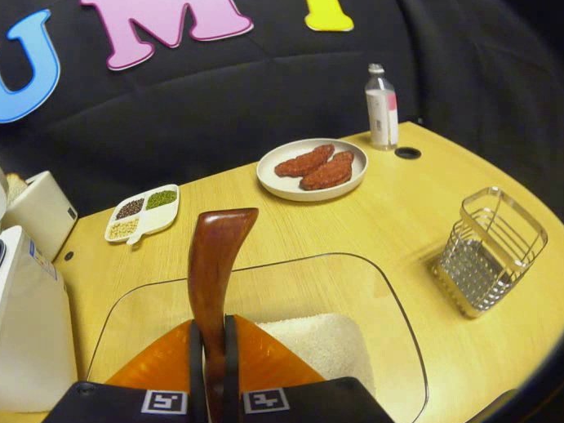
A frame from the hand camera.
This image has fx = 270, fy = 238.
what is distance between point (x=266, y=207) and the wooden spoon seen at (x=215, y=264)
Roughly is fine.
0.33 m
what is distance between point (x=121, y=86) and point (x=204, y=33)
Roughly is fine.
0.24 m
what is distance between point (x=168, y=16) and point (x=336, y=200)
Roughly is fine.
0.57 m
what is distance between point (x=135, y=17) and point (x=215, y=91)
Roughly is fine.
0.29 m
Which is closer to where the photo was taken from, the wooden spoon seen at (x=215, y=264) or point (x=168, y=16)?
the wooden spoon seen at (x=215, y=264)
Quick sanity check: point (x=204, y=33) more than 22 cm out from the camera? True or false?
true
